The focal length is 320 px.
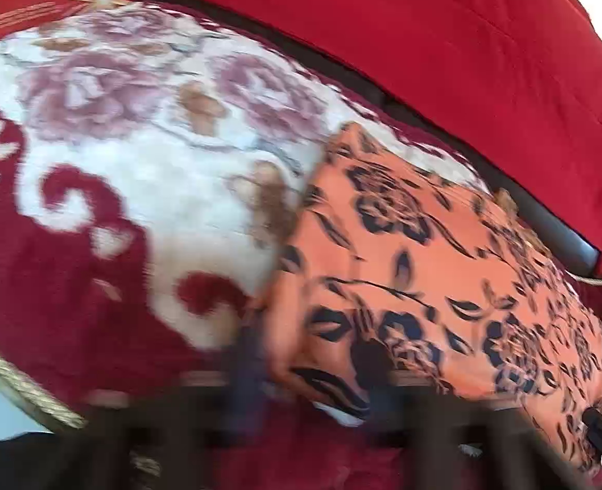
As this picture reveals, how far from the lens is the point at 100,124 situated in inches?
6.72

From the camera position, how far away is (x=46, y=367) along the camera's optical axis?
0.349 ft

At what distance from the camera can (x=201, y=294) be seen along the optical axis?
0.162 meters

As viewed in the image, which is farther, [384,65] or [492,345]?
[384,65]

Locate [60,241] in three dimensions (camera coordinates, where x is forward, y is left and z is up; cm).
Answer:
(12.9, 12.3, 0.1)

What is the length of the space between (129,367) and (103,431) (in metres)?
0.075

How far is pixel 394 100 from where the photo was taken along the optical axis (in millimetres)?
458

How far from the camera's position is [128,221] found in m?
0.155

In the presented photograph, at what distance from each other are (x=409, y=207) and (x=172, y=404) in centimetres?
20.9

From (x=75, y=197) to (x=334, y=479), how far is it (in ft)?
0.685

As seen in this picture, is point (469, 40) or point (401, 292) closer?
point (401, 292)

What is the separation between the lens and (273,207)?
220 mm

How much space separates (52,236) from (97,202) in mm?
33

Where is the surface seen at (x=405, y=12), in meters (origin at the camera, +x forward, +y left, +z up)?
(0.401, -0.173, 0.381)

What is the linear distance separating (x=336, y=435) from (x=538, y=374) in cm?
17.2

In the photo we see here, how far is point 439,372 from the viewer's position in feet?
0.556

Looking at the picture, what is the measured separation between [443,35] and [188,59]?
41.8 centimetres

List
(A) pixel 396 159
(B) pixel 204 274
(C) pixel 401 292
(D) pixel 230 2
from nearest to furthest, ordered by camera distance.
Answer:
(B) pixel 204 274 < (C) pixel 401 292 < (A) pixel 396 159 < (D) pixel 230 2

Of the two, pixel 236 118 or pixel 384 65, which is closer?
pixel 236 118

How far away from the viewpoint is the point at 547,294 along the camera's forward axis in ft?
0.867

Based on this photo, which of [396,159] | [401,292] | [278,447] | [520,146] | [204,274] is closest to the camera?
[278,447]

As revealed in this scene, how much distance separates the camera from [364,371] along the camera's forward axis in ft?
0.482

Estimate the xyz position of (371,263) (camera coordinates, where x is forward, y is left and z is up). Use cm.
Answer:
(19.6, -4.4, -1.1)
